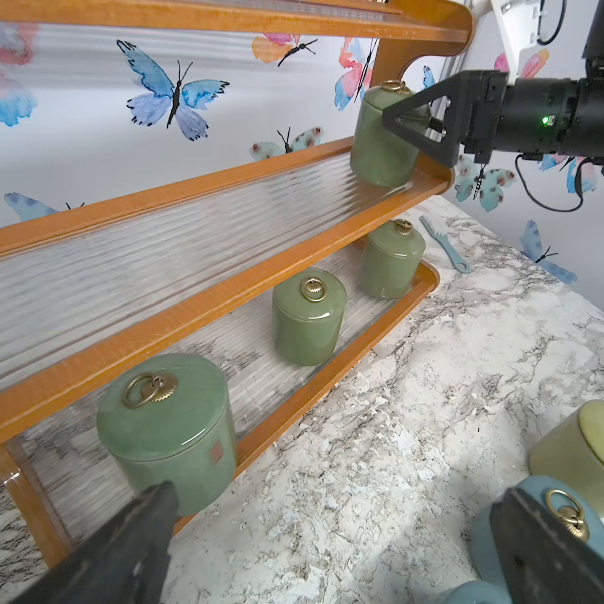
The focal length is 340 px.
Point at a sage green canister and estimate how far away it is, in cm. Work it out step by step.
Position in the image: (395, 246)
Edges: (364, 248), (416, 268)
Span in the image = sqrt((416 - 364)**2 + (268 - 248)**2) = 56 px
Physical span ~ 7.1 cm
Distance = focal length * physical span / span in the image = 340 * 7.1 / 56 = 43.1 cm
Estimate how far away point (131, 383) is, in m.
0.220
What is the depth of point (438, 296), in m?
0.524
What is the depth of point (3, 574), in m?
0.233
